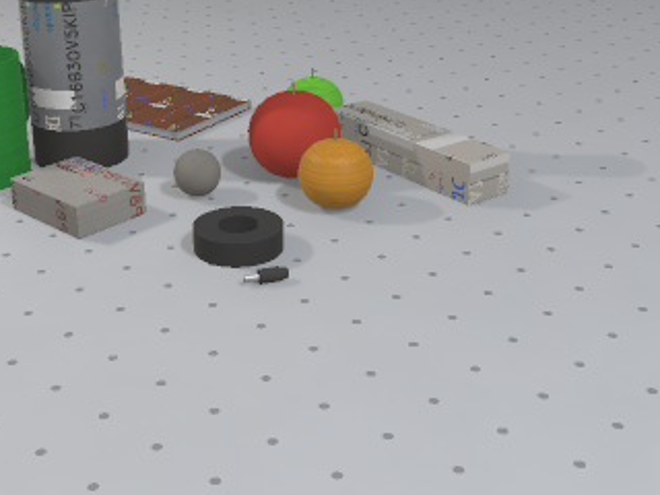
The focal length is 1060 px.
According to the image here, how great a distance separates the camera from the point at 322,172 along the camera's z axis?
32.60 inches

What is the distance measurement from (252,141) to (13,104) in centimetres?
20.9

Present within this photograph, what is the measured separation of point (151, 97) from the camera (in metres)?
1.103

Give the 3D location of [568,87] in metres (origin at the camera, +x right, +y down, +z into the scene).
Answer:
(0.257, -0.173, 1.159)

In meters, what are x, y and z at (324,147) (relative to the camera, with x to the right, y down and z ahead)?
(-0.004, -0.079, 0.836)

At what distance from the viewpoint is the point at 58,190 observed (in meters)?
0.823

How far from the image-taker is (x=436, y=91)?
114.9cm

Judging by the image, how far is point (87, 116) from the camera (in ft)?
3.005

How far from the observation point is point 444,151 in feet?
2.874

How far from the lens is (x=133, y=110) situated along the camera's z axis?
3.494 ft

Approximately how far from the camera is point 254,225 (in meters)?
0.800

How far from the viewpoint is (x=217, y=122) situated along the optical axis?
1057 millimetres

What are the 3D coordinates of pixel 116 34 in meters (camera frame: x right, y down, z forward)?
(-0.189, -0.189, 0.915)
